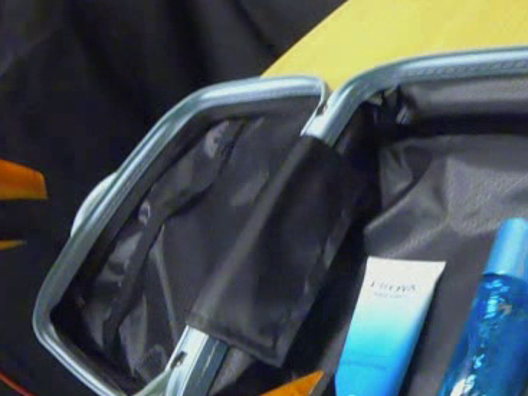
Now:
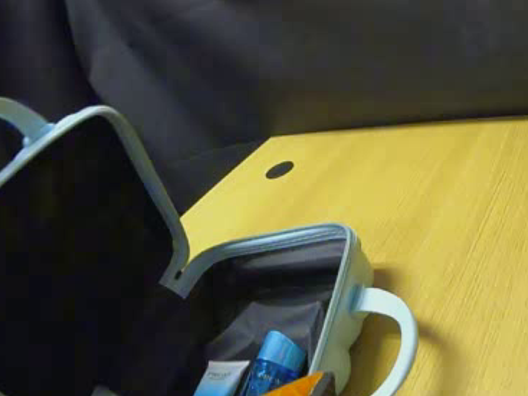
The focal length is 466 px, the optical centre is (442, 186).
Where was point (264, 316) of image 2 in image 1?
[471, 184]
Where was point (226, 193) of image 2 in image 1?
[355, 17]
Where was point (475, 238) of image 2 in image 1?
out of view
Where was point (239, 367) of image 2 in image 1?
[433, 270]
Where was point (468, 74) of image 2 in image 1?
out of view
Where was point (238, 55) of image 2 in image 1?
out of view
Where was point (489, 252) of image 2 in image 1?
out of view
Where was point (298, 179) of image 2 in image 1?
out of view
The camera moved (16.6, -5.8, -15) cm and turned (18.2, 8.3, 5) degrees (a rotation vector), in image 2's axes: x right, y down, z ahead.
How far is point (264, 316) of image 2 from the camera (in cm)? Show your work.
In image 1: (471, 184)
Lens distortion: too large to triangulate
Depth by eye ≈ 44.9 cm
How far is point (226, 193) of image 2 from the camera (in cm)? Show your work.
In image 1: (355, 17)
Lens distortion: too large to triangulate
Depth by eye ≈ 76.9 cm
